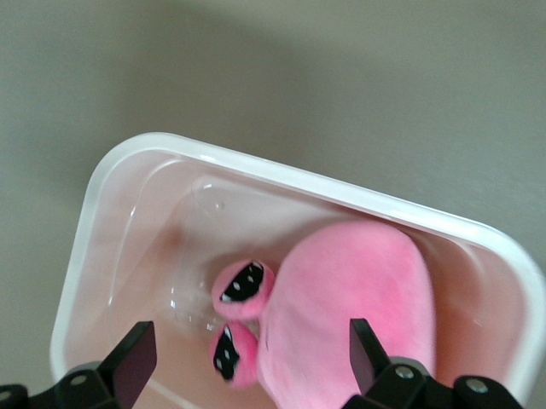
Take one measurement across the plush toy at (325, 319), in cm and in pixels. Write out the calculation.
Real size ~ 20.8 cm
Opposite edges: (212, 361), (429, 281)
Size in pixels = sqrt((429 - 212)**2 + (361 - 281)**2) = 231 px
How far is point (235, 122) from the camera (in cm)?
37.5
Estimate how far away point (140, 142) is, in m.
0.257
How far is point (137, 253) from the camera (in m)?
0.320
